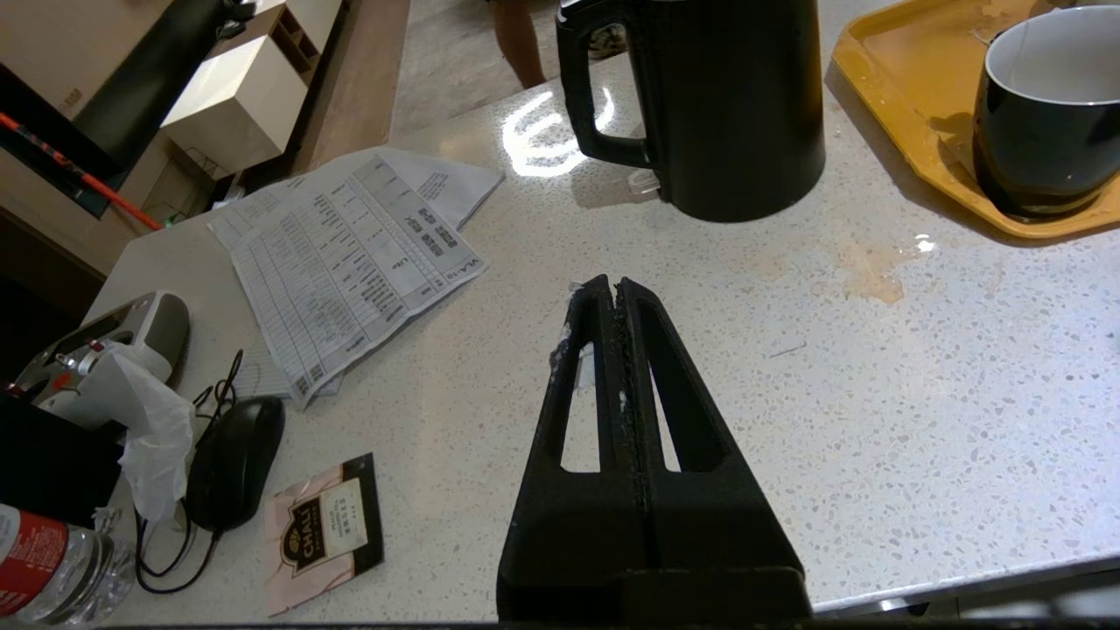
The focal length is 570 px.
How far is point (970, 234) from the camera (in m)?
0.39
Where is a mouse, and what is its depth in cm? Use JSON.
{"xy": [234, 462], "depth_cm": 45.7}
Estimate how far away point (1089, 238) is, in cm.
35.8
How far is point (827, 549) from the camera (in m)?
0.31
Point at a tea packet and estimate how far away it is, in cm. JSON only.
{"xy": [323, 528], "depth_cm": 42.1}
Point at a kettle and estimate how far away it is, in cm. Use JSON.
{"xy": [725, 104], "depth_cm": 38.8}
